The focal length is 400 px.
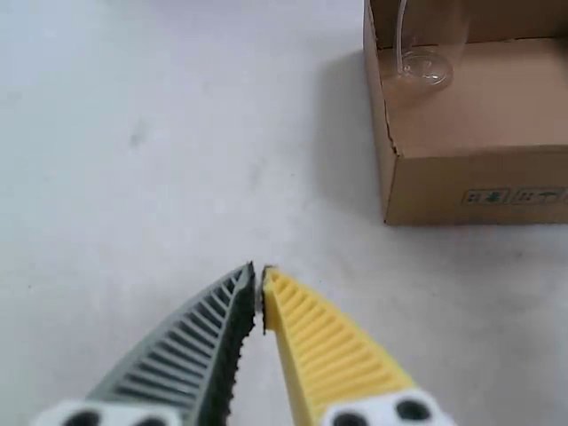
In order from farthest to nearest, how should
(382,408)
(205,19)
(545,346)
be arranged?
(205,19)
(545,346)
(382,408)

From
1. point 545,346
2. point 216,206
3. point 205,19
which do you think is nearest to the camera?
point 545,346

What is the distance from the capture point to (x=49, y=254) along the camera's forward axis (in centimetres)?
21.6

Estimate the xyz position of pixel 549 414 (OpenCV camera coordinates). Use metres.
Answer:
(0.100, 0.075, 0.149)

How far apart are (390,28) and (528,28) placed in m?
0.091

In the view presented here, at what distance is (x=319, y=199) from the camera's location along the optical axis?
0.712 ft

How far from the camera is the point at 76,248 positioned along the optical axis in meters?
0.216

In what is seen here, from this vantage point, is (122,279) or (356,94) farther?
(356,94)

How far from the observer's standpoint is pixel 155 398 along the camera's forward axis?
0.080 meters

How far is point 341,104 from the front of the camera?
0.848ft

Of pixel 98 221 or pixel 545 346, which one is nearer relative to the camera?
pixel 545 346

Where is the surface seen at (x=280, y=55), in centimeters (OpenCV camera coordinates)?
(-0.3, -11.6, 29.4)

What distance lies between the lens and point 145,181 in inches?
9.39

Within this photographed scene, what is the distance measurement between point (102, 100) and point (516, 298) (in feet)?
0.930

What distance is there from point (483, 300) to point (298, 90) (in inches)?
6.78

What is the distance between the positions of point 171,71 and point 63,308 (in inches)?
7.30

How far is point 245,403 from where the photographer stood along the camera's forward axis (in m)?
0.162

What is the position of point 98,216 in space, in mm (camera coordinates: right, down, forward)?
(-105, 1, 227)

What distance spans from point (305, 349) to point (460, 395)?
9.3cm

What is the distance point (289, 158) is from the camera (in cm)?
23.6

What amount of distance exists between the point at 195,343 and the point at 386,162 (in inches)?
5.23

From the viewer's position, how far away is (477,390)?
0.156m

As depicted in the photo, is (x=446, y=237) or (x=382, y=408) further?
(x=446, y=237)
